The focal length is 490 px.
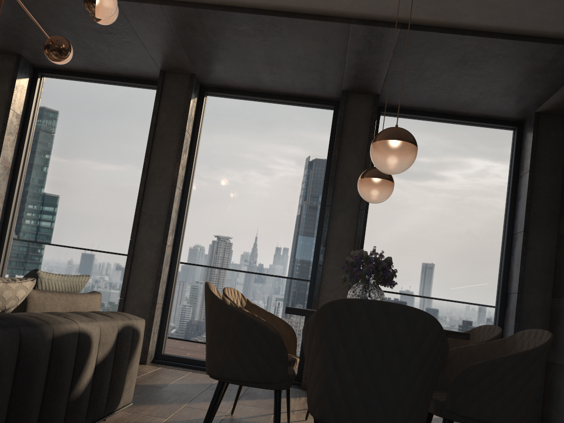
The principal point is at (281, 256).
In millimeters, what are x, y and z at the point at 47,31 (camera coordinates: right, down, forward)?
(-2225, -2131, 4618)

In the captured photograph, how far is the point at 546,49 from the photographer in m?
3.76

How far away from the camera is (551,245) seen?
4.68 meters

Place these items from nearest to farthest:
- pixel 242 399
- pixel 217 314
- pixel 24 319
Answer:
pixel 24 319 < pixel 217 314 < pixel 242 399

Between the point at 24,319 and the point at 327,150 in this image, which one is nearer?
the point at 24,319

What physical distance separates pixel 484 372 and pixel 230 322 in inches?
44.1

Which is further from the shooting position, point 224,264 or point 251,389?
point 224,264

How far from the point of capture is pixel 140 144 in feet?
17.5

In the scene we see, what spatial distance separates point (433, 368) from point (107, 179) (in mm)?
4545

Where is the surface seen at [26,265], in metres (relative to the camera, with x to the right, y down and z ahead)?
(-2.76, 0.10, 5.26)

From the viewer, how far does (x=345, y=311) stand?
1628 mm

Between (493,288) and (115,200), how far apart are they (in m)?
4.07

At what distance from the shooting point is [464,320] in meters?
4.92

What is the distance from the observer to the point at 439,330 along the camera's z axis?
5.30 feet

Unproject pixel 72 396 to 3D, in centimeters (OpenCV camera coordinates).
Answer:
(-89, 60, 207)

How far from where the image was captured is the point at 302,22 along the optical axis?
12.7ft

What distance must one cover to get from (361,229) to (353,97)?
137cm

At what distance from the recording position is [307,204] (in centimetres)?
514

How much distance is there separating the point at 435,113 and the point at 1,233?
4.83 metres

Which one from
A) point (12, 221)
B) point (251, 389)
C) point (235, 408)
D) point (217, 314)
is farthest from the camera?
point (12, 221)

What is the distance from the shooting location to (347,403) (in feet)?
5.38

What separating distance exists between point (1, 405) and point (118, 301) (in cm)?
370

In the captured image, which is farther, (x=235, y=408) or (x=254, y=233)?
(x=254, y=233)
